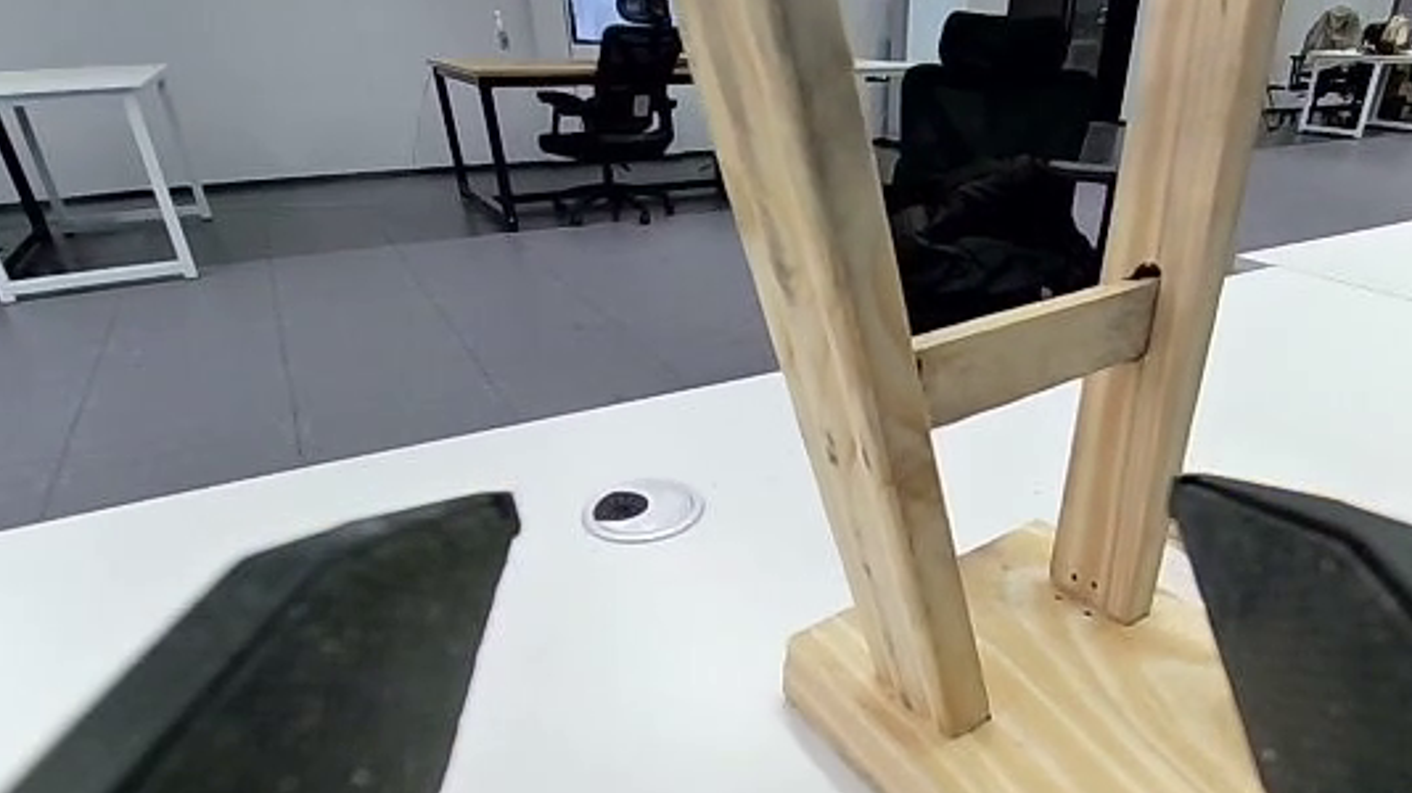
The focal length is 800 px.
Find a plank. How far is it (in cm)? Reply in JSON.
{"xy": [979, 366], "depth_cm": 21.4}
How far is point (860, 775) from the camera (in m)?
0.267
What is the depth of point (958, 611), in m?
0.228
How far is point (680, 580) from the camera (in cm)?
36.7
